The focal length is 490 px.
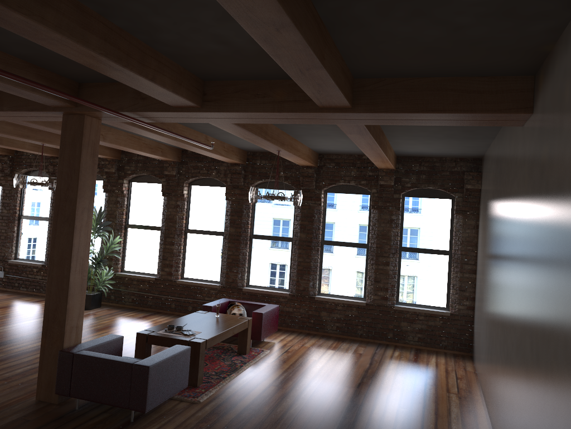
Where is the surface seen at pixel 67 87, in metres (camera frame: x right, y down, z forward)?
(-2.24, -1.07, 5.09)

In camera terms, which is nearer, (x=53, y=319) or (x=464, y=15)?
(x=464, y=15)

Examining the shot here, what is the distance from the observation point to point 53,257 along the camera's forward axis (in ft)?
17.5

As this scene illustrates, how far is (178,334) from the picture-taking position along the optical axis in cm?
625

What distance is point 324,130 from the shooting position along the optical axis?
703cm

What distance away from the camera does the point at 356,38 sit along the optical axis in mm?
3417

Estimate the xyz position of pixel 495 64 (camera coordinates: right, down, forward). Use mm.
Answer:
(1594, -964, 3751)

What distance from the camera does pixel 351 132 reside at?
551 centimetres

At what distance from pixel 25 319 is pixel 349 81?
24.9 ft

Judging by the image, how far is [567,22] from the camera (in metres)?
2.93

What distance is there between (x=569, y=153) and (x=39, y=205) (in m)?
11.5

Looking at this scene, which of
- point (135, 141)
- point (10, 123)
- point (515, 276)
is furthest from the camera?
point (135, 141)

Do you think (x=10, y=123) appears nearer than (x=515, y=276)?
No

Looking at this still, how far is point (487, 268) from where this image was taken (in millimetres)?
6724

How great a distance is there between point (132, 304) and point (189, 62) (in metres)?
7.51

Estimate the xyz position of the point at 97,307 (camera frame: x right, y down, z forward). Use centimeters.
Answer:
(-386, 238, 1015)

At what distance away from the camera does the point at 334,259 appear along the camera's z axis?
9.44m

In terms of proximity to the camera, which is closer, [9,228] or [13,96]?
[13,96]

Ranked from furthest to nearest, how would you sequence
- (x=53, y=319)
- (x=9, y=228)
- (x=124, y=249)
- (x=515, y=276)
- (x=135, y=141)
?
(x=9, y=228)
(x=124, y=249)
(x=135, y=141)
(x=53, y=319)
(x=515, y=276)

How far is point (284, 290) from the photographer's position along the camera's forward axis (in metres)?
9.66

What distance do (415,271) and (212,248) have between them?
406cm

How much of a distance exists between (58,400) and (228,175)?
5538 millimetres

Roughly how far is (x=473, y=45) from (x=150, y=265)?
8697 millimetres
